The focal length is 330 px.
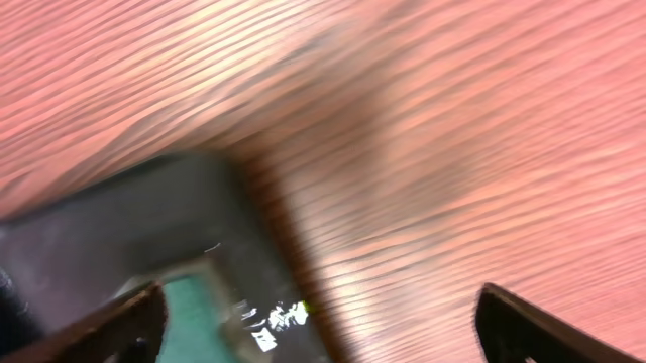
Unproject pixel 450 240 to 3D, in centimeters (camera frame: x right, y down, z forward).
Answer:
(8.2, 3.8, 20.5)

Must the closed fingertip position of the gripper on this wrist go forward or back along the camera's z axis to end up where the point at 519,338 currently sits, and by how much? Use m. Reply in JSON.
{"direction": "back", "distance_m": 0.020}

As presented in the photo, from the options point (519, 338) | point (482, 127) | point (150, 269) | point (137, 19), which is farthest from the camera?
point (150, 269)

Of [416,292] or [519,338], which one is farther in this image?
[416,292]

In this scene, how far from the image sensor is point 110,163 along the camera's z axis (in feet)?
0.607

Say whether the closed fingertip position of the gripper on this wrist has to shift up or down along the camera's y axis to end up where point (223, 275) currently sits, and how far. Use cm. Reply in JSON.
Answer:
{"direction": "down", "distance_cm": 2.6}

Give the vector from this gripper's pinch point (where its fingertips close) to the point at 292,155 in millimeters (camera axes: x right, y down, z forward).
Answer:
(-16, -49, 92)

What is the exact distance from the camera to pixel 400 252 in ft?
0.679

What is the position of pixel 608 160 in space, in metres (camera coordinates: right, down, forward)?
(0.171, -0.012, 0.192)

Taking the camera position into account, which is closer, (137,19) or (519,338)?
(519,338)

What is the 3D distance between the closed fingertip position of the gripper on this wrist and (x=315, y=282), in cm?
12.2

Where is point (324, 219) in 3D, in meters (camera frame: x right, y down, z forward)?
(0.003, 0.024, 0.199)

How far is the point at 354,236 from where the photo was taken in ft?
0.665

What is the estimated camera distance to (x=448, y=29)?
168mm

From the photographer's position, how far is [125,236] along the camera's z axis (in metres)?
0.197

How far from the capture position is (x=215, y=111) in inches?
7.01

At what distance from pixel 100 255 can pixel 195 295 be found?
63 millimetres

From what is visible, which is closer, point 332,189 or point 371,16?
point 371,16

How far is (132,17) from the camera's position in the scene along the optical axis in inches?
6.41

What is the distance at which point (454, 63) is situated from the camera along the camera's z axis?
174mm

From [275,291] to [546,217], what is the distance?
17.7 cm

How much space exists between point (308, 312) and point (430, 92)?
0.158 meters

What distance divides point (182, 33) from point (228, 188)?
85 millimetres

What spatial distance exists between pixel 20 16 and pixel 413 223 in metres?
0.236

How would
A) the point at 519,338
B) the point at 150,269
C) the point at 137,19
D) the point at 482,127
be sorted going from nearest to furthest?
1. the point at 519,338
2. the point at 137,19
3. the point at 482,127
4. the point at 150,269

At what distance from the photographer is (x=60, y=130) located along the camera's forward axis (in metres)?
0.179
